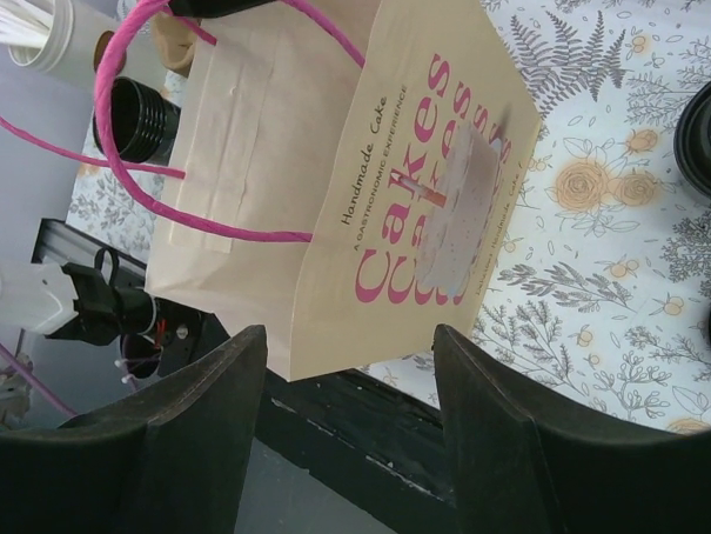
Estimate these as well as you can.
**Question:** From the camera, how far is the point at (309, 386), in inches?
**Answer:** 20.3 inches

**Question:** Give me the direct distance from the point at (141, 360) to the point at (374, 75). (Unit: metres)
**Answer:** 0.583 metres

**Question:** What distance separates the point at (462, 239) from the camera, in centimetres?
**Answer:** 33.5 centimetres

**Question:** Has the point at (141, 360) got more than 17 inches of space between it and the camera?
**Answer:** yes

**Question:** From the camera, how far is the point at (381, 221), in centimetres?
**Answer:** 23.4 centimetres

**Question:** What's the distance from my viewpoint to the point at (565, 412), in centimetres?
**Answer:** 7.8 centimetres

